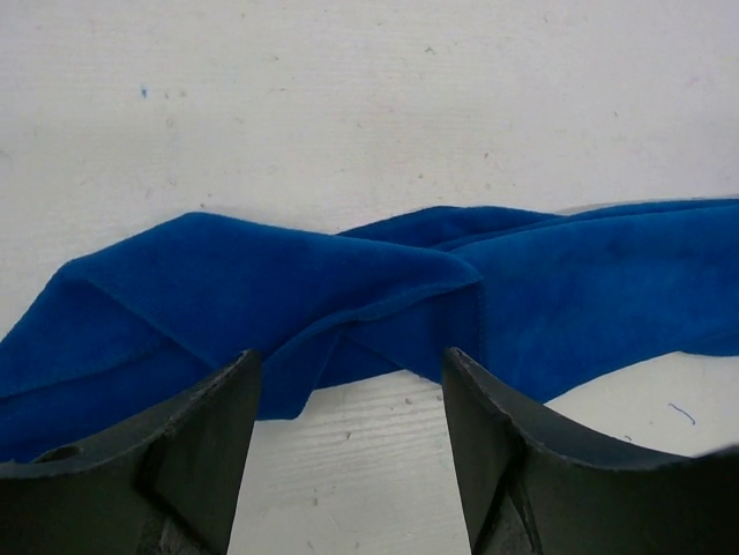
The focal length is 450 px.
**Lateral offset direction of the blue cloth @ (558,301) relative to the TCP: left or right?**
I'd say right.

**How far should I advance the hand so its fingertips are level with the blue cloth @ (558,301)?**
Looks like 3.3 in.

